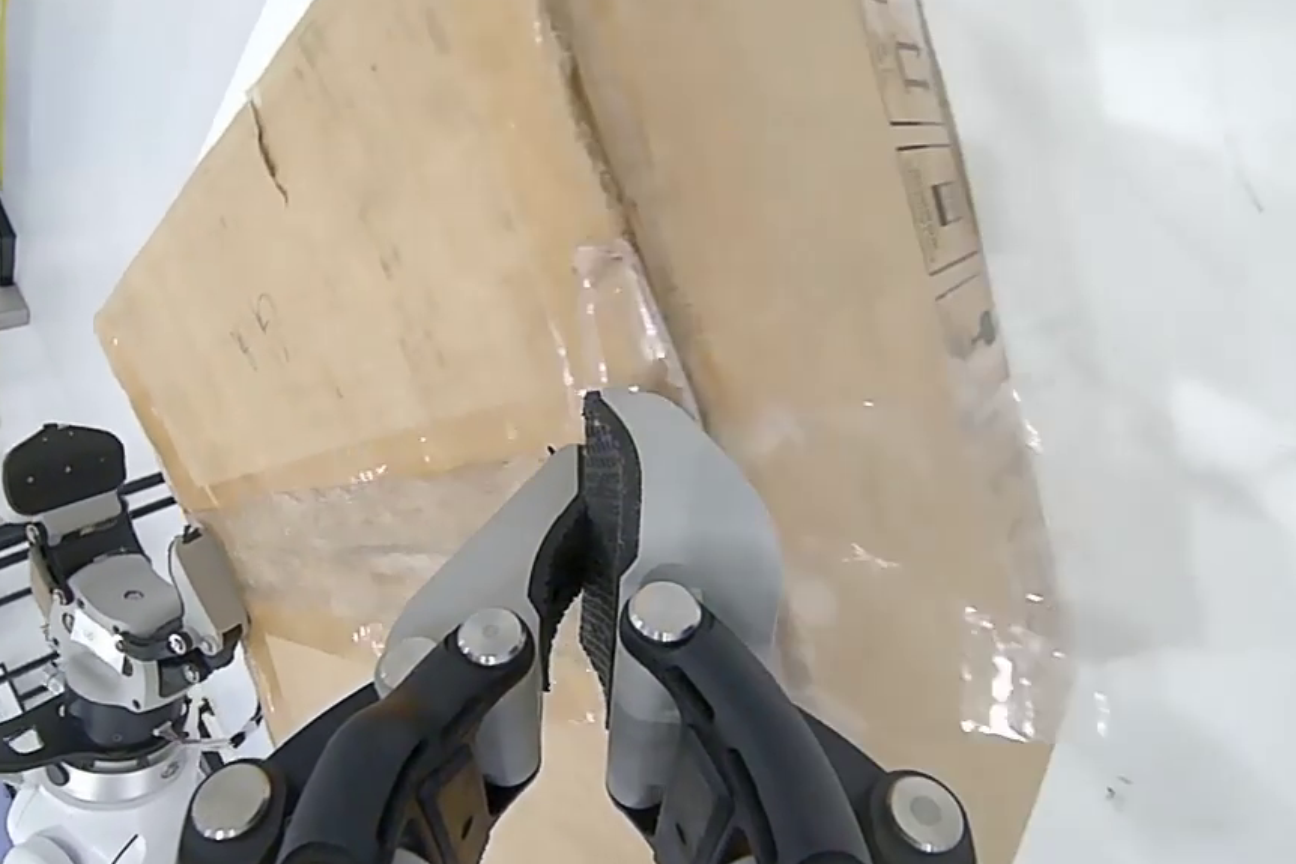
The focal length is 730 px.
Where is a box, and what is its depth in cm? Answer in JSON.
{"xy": [603, 110], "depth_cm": 11.6}
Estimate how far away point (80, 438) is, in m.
0.349
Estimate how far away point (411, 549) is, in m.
0.203
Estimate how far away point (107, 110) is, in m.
2.388
